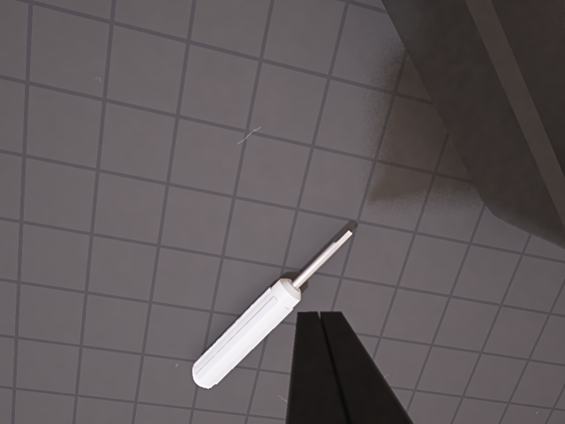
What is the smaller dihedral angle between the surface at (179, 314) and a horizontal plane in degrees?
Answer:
0°
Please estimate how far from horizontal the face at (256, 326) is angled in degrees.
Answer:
8°
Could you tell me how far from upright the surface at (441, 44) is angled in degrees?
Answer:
0°
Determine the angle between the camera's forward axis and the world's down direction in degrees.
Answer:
16°
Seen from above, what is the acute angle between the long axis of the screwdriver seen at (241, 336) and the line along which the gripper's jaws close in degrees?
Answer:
46°
